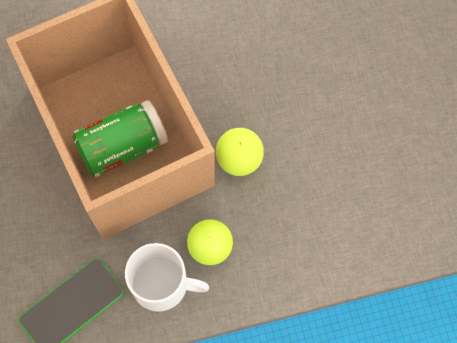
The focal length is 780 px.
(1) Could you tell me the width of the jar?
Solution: 0.08 metres
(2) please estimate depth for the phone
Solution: 1.20 metres
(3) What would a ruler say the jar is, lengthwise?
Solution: 0.13 metres
